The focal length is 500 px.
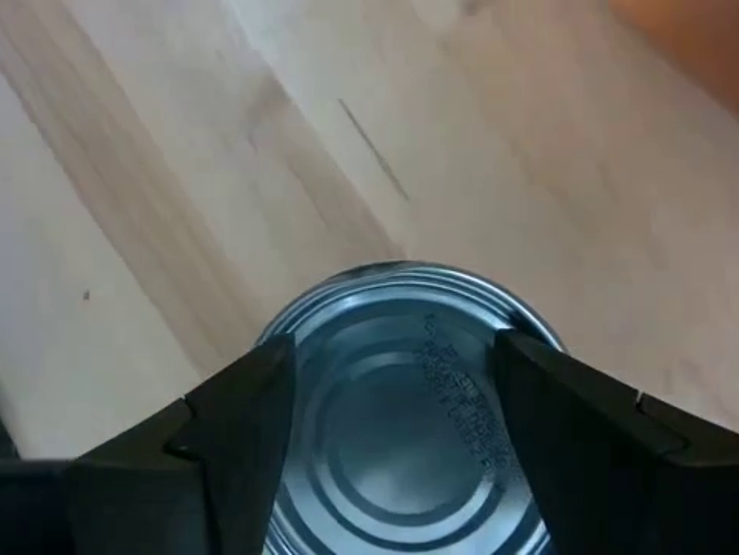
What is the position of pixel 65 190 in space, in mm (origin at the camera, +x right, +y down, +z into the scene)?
(-101, -29, 163)

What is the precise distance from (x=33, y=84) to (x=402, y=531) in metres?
0.183

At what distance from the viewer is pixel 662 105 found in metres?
0.134

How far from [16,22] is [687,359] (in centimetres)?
23.6

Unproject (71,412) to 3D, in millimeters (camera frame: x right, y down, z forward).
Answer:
(-96, 43, 158)

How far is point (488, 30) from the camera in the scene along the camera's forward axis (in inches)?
5.62

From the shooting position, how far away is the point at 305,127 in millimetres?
150

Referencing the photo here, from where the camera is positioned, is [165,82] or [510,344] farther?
[165,82]

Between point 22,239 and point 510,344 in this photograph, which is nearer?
point 510,344

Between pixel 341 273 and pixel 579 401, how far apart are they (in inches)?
3.31

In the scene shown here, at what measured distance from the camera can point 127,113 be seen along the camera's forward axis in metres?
0.160

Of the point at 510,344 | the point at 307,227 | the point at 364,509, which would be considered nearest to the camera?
the point at 510,344

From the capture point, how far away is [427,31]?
0.146 m

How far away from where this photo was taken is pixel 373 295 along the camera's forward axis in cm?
11.6

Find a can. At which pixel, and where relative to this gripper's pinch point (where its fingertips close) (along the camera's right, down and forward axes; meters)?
[401, 409], offset (-0.001, 0.012, 0.009)

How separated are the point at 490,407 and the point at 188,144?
0.118 metres

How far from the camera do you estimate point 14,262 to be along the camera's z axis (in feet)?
0.540

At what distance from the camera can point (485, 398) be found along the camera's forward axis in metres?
0.115
